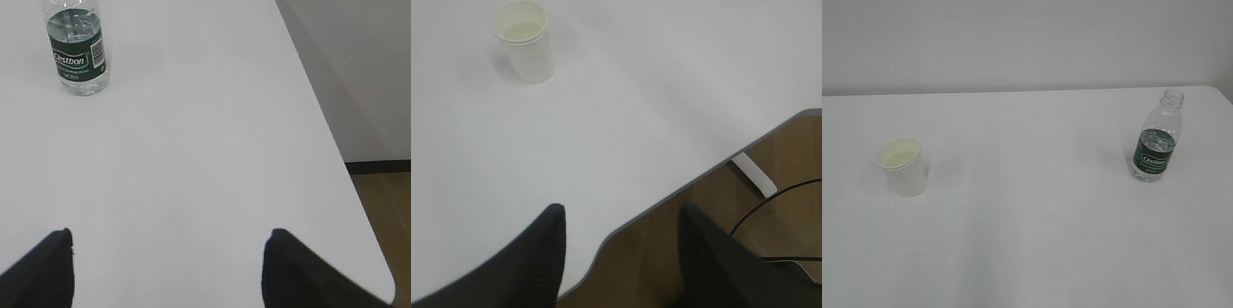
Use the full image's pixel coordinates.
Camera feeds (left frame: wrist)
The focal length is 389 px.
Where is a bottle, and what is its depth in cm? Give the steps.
Location: (76, 45)
Edge pixels: (50, 43), (102, 35)
Size in the image = √((102 - 50)² + (43 - 35)²) = 53 px
Physical size ≈ 5.4 cm
Depth = focal length × physical size / size in the image = 389 × 5.4 / 53 = 39.6 cm
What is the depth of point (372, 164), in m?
1.19
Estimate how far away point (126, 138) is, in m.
0.42
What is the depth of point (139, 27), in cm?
53.7
